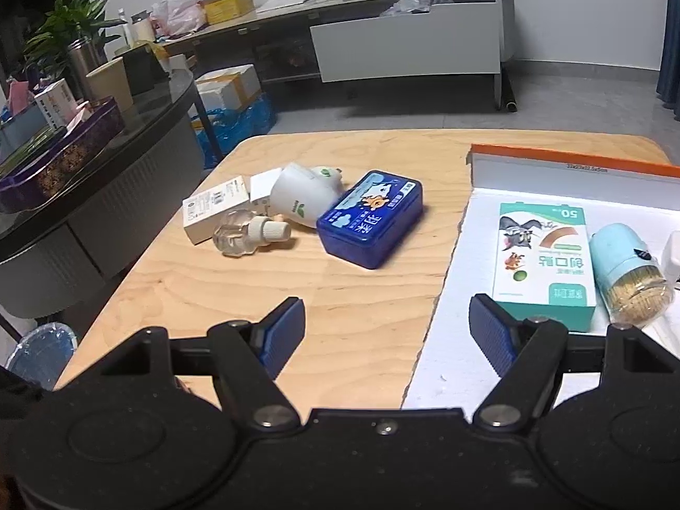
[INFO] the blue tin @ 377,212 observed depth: 31.4 cm
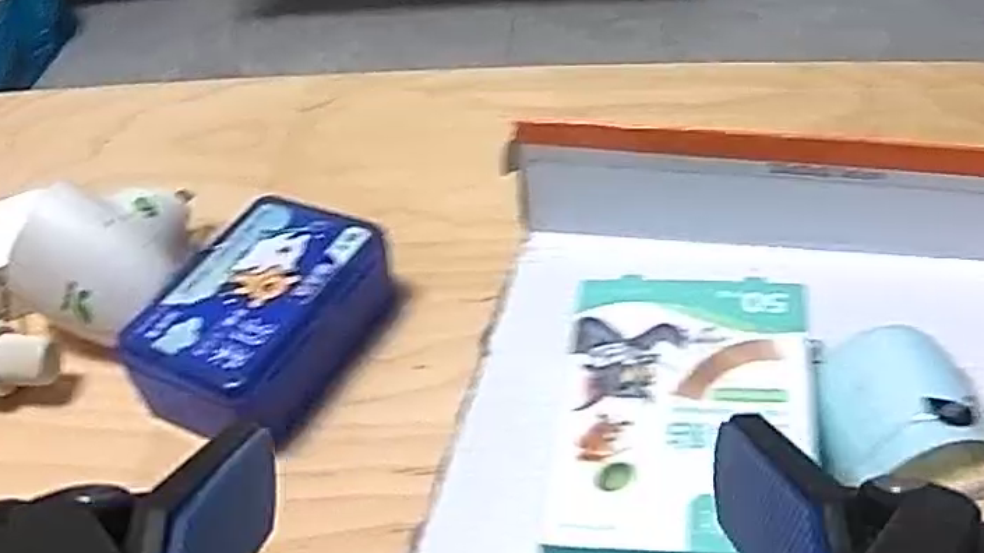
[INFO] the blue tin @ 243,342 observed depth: 31.1 cm
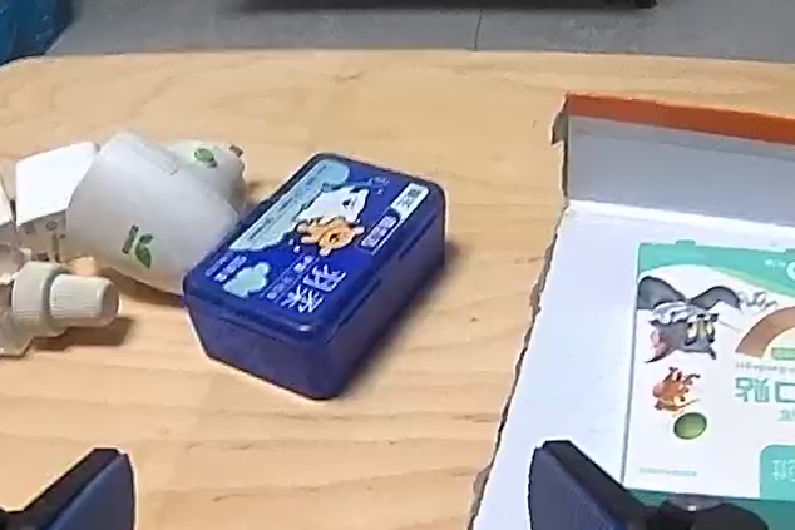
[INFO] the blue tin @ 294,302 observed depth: 29.2 cm
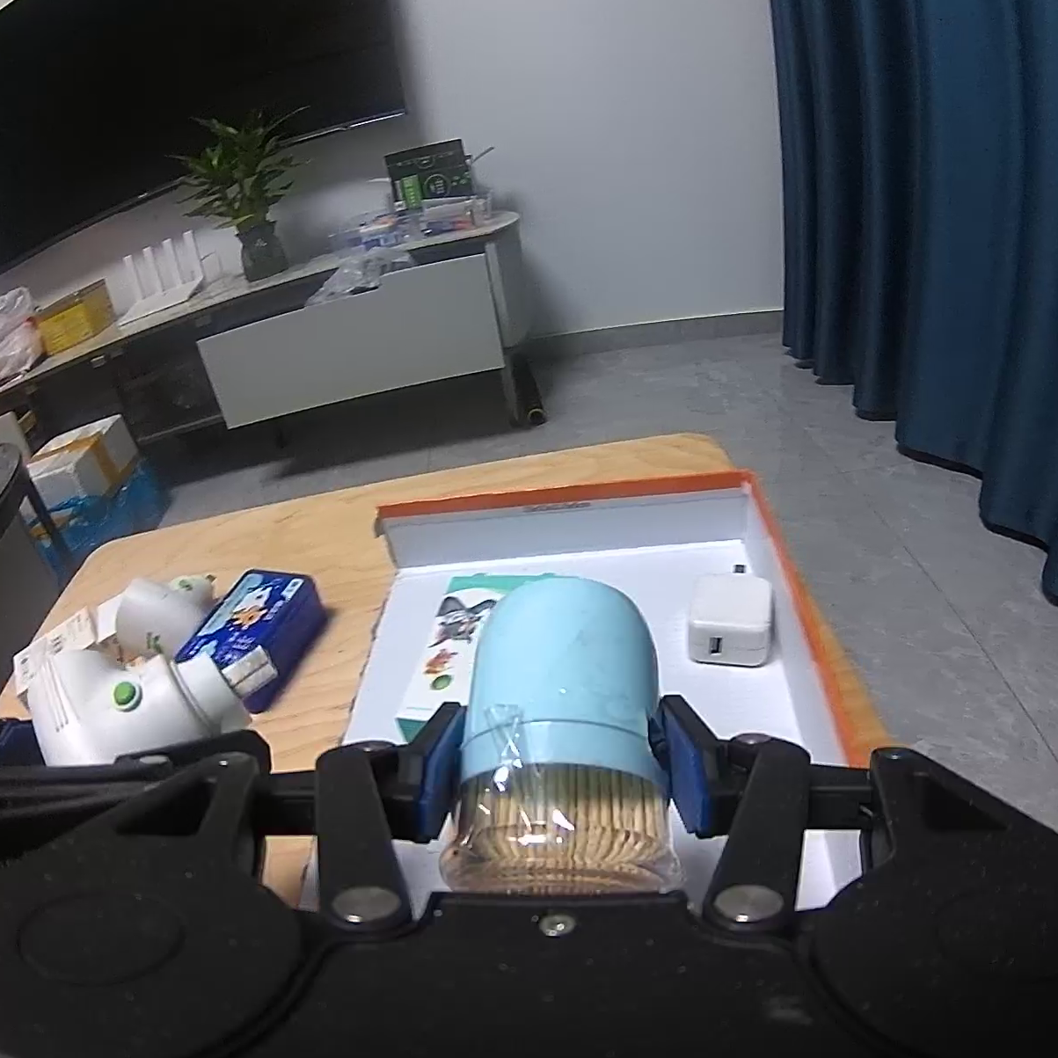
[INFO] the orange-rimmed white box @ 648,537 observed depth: 38.9 cm
